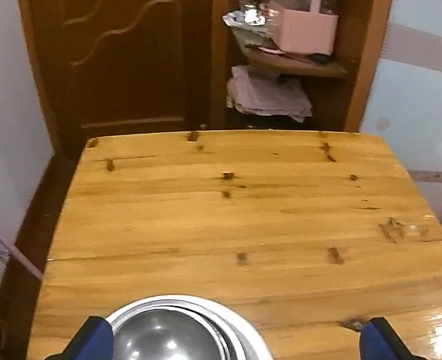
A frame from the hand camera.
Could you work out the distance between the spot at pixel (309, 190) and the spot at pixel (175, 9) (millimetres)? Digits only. 1122
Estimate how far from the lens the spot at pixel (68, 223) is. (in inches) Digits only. 20
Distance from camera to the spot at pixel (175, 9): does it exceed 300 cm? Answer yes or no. no
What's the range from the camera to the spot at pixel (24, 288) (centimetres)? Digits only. 112
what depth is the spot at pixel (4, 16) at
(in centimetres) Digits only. 106
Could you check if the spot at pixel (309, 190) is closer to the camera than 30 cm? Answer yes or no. no
